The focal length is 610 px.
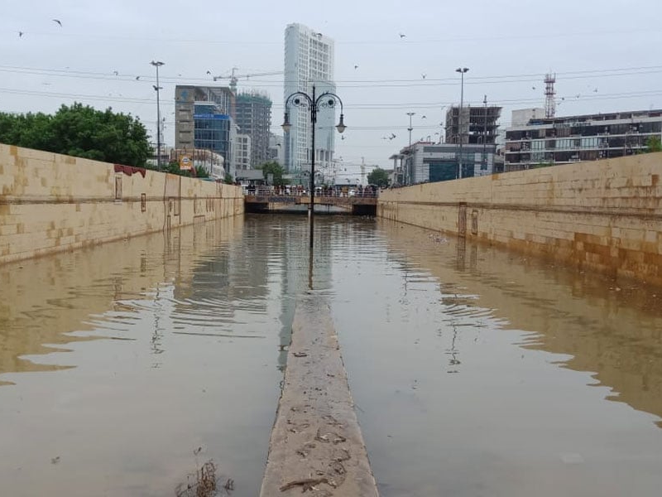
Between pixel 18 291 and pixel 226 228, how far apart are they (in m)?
24.6

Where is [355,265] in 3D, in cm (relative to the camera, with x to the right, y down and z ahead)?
(66, 47, 1669)

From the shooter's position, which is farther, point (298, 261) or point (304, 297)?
point (298, 261)

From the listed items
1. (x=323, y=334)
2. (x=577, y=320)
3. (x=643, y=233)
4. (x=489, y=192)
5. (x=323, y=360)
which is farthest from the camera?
(x=489, y=192)

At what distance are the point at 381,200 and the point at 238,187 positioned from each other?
14.8m

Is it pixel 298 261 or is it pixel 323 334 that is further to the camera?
pixel 298 261

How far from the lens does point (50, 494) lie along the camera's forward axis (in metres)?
3.52

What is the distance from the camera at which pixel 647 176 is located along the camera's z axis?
12.6m

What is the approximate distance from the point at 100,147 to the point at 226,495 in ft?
154

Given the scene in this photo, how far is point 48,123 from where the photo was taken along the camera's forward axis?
45690 mm

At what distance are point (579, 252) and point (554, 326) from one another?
7.74 meters

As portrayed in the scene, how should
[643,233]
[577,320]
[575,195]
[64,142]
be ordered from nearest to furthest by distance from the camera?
1. [577,320]
2. [643,233]
3. [575,195]
4. [64,142]

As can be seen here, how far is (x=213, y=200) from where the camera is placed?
4489cm

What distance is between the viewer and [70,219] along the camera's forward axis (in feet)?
58.0

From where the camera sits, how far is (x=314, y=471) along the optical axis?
352 centimetres

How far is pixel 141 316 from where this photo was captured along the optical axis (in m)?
8.73

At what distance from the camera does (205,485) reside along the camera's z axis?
142 inches

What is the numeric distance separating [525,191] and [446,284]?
8.66 m

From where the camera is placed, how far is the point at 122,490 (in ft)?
11.8

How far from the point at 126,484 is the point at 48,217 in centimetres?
1407

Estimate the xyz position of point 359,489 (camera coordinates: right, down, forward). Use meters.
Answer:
(0.16, 1.32, 3.34)

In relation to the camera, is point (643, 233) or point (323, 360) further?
point (643, 233)

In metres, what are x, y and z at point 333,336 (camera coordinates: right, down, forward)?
(0.02, 1.01, 6.99)
